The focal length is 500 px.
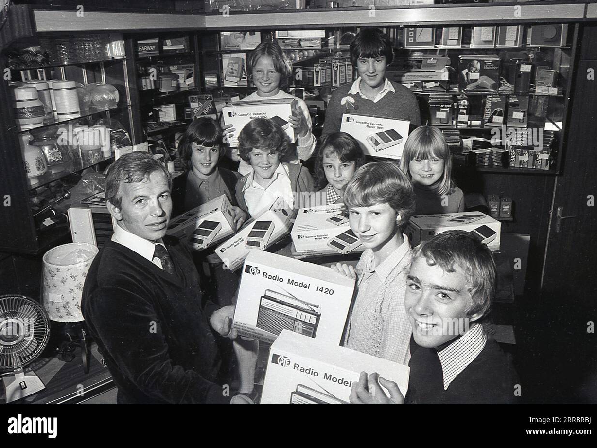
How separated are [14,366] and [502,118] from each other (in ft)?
12.7

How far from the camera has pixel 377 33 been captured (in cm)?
331

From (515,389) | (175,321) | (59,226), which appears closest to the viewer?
(515,389)

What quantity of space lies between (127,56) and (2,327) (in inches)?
88.3

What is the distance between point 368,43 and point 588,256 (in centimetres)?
251

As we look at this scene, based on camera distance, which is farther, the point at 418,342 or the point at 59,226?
the point at 59,226

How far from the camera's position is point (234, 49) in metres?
4.57

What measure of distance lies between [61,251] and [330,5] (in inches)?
114

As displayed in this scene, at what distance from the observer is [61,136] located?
125 inches

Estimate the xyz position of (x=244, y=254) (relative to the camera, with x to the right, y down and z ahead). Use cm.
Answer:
(-26, 15, 244)

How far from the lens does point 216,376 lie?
197cm

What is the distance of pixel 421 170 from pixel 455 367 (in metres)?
1.60

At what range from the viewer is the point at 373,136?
125 inches

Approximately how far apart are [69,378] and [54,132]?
5.04 feet

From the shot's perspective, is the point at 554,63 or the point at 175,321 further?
the point at 554,63

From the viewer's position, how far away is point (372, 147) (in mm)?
3185

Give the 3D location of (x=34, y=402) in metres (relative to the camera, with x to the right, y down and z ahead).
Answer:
(-1.19, 0.81, 2.26)

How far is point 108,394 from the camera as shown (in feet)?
7.74

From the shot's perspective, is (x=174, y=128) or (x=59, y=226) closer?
(x=59, y=226)

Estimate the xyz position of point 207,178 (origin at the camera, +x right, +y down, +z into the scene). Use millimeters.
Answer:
(-576, -286, 3157)

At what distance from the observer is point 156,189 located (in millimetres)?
1740

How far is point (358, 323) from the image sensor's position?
1804 millimetres

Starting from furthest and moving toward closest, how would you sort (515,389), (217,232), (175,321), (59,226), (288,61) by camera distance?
1. (288,61)
2. (59,226)
3. (217,232)
4. (175,321)
5. (515,389)
